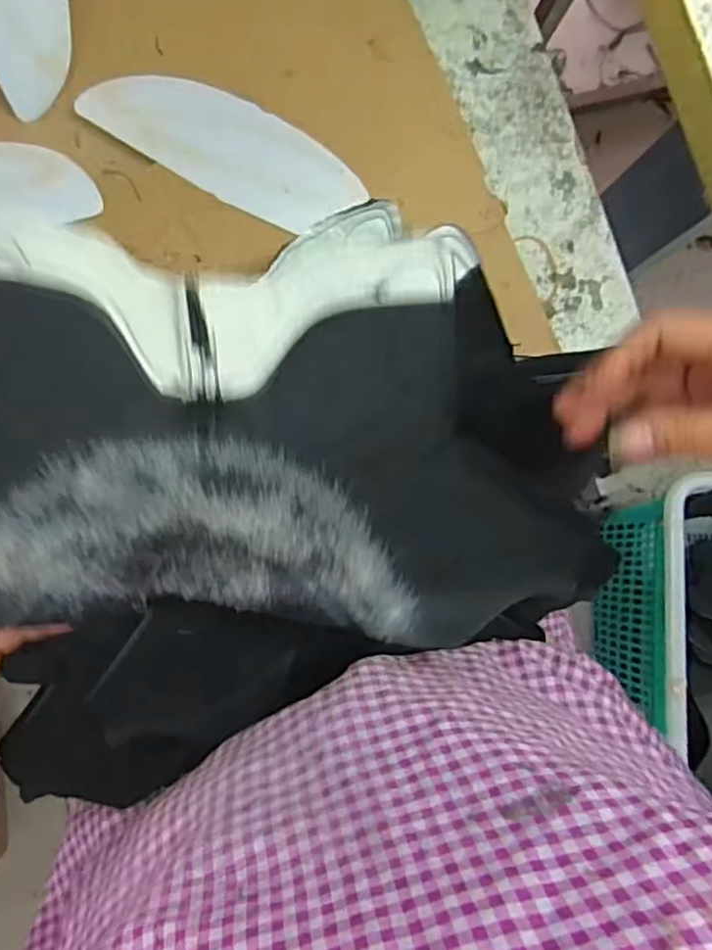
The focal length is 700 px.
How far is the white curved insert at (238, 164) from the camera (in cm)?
47.6
